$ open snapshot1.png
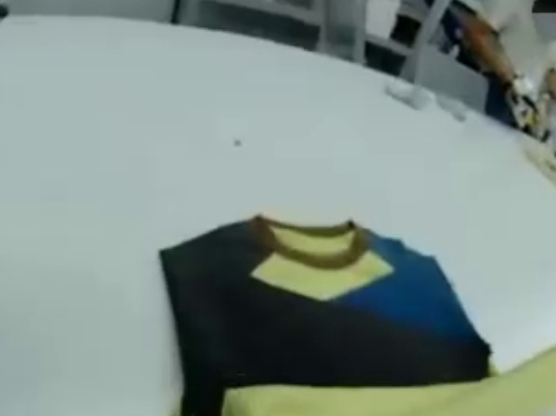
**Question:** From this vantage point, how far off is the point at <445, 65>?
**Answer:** 52.5 in

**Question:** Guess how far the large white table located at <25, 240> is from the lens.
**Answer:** 11.4 in

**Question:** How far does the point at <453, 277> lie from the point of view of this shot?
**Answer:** 18.2 in

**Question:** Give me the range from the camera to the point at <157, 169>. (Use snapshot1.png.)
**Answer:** 16.7 in

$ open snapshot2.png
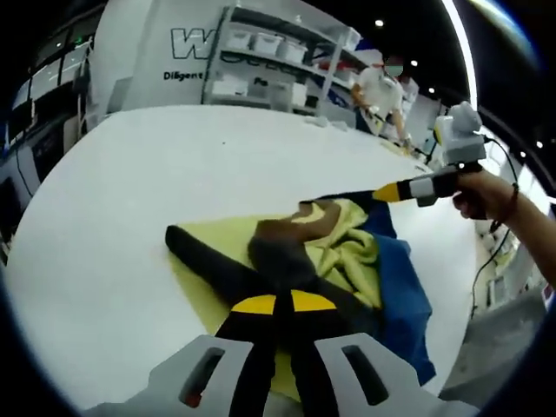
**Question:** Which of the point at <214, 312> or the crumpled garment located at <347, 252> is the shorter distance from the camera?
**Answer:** the point at <214, 312>

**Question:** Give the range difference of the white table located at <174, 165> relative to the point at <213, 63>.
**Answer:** -41.5 in

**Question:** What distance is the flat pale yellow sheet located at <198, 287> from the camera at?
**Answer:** 5.4 in

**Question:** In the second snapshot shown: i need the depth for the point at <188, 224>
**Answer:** 6.1 in

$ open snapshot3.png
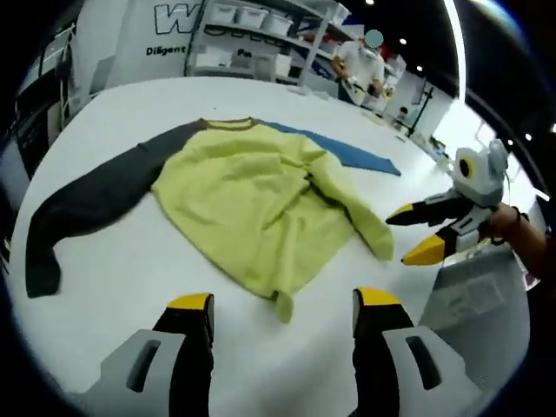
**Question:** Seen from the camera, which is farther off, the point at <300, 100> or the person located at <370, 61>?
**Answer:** the person located at <370, 61>

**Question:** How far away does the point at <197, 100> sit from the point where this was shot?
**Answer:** 16.8 in

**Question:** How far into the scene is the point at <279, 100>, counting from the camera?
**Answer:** 25.0 in

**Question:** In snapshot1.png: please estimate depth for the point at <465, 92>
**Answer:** 55.7 in

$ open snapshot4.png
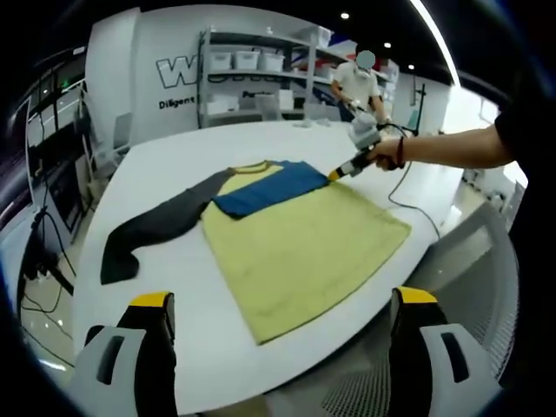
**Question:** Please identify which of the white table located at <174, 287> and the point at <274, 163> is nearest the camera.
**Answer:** the white table located at <174, 287>

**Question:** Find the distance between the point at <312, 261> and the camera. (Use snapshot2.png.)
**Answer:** 5.9 in

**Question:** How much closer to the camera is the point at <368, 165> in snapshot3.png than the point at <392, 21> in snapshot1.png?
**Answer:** 73.2 in

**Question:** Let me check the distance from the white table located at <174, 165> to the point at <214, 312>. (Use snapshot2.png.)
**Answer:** 10.2 in

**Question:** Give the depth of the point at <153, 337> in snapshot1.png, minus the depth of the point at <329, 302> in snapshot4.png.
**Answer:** 2.3 in

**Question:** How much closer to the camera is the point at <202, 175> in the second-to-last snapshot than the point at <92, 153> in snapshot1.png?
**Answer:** 7.4 in

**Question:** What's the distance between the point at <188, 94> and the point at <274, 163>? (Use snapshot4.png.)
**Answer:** 94.3 in

